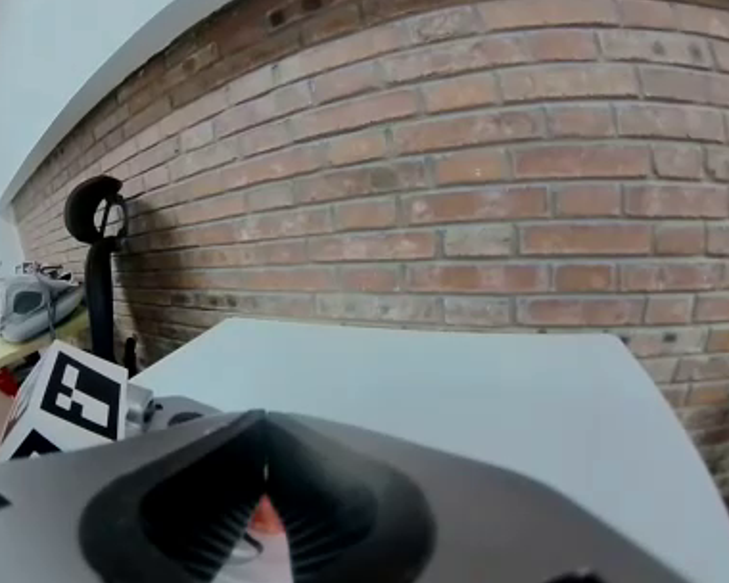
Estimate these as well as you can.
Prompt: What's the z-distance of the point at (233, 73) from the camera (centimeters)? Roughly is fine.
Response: About 45cm from the camera.

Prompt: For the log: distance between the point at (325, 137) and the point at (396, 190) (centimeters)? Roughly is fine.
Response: Straight line: 16cm.

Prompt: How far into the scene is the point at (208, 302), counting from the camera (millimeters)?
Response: 671mm, roughly.

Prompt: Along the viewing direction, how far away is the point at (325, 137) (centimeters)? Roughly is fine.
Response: That's 47cm.

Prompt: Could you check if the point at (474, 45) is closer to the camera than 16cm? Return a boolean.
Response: false

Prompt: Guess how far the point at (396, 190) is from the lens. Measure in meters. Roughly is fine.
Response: The depth is 0.47m.

